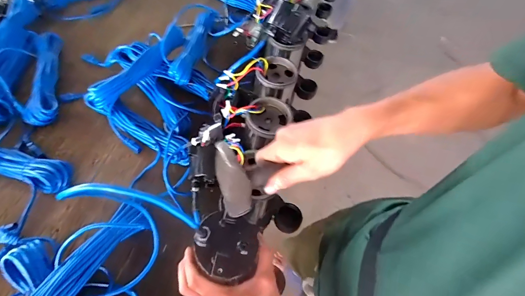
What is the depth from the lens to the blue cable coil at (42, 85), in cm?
82.2
